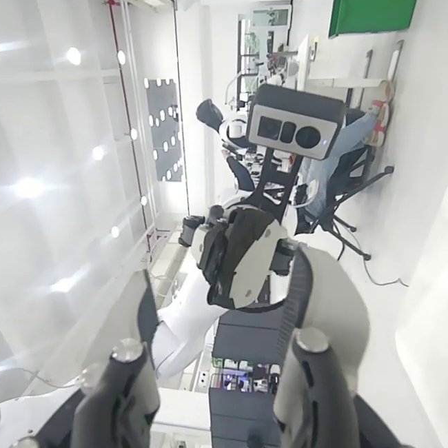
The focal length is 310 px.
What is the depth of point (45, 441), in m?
0.070
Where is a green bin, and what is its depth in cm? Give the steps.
Pixel: (358, 12)
Endpoints: (331, 12), (412, 14)
Size in pixels = sqrt((412 - 331)^2 + (14 - 12)^2) = 81 px
Real size: about 48.5 cm
Distance = focal length * real size / size in pixels = 310 * 48.5 / 81 = 185.6 cm
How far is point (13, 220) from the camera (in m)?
4.041
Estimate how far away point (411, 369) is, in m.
0.406
